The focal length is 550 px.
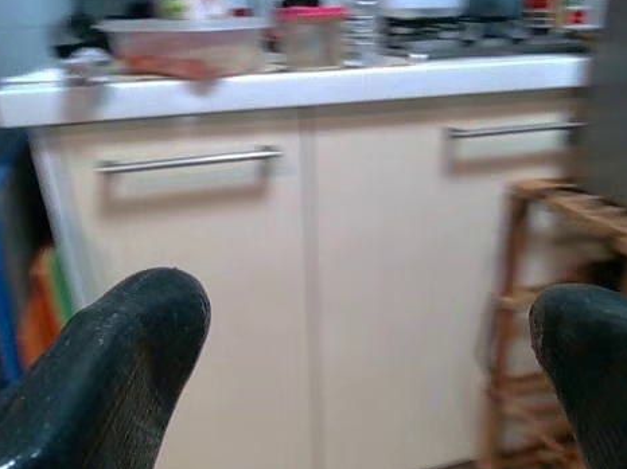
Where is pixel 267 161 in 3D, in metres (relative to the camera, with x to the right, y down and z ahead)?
(-0.055, -0.085, 0.651)

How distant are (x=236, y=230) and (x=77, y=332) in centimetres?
60.3

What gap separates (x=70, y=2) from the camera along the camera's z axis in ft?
3.096

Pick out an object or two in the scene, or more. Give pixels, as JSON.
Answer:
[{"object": "clear bowl", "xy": [178, 43]}]

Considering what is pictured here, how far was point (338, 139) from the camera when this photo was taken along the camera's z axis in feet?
2.182

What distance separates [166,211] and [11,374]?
0.231 meters

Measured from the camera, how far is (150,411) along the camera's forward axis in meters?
0.080

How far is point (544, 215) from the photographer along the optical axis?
76.9 centimetres

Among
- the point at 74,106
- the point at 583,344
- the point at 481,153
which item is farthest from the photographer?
the point at 481,153

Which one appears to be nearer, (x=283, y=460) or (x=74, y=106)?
(x=74, y=106)

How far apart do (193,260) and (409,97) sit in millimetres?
328

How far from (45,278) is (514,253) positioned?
0.611m

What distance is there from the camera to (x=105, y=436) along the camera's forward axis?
6.5 cm

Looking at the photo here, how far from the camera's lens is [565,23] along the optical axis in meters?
0.977

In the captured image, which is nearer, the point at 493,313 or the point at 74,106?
the point at 74,106

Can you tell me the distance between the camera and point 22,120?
554 millimetres

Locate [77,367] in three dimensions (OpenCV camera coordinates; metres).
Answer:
(-0.028, 0.016, 0.065)

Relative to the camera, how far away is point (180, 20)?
1.836ft
